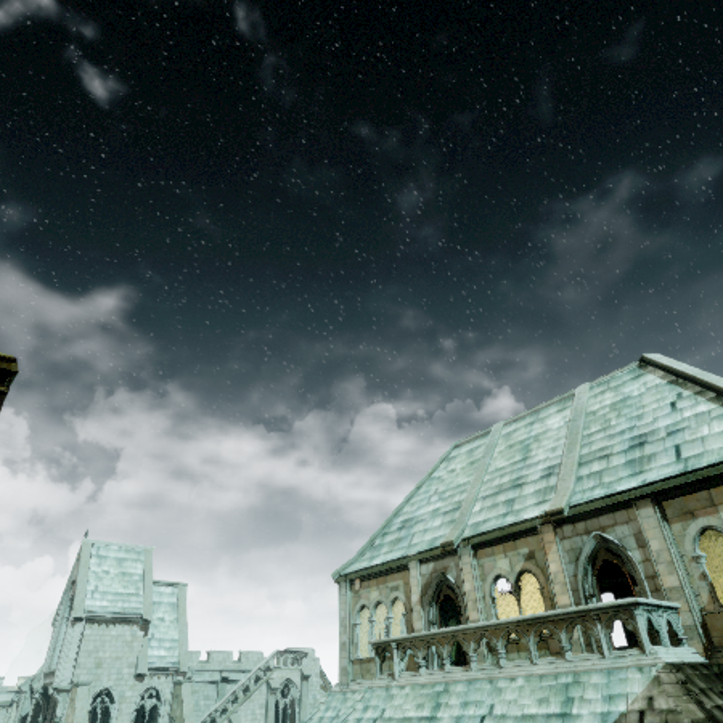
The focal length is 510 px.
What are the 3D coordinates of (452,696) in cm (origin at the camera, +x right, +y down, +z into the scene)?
(246, 894, 1418)

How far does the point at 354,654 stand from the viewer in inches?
839

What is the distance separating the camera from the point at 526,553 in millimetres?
16810

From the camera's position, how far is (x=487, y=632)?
14.5 m

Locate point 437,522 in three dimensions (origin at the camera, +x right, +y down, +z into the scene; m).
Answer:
(3.16, 6.57, 21.27)

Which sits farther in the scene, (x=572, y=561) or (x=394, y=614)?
(x=394, y=614)

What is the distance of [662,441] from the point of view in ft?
50.8

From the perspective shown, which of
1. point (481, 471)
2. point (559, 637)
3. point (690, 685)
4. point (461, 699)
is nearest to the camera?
point (690, 685)

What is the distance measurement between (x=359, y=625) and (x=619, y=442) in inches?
503

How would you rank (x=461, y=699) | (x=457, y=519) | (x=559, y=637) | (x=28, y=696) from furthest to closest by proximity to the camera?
(x=28, y=696) → (x=457, y=519) → (x=461, y=699) → (x=559, y=637)

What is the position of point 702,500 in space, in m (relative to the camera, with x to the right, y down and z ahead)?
(8.91, 3.61, 13.35)

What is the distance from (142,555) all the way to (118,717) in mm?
10748

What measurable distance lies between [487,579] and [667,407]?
8.22 meters

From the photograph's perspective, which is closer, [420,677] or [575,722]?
[575,722]

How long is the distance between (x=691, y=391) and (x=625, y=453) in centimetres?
299

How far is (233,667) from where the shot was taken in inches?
1934

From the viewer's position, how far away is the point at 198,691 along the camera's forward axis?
142 ft

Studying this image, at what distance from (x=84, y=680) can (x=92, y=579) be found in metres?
6.37

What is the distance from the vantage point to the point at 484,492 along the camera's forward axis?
20304mm

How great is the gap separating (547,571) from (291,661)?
38.0m

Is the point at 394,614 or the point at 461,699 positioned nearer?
the point at 461,699

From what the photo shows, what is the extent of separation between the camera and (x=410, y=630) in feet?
63.9

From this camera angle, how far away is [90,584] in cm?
3917
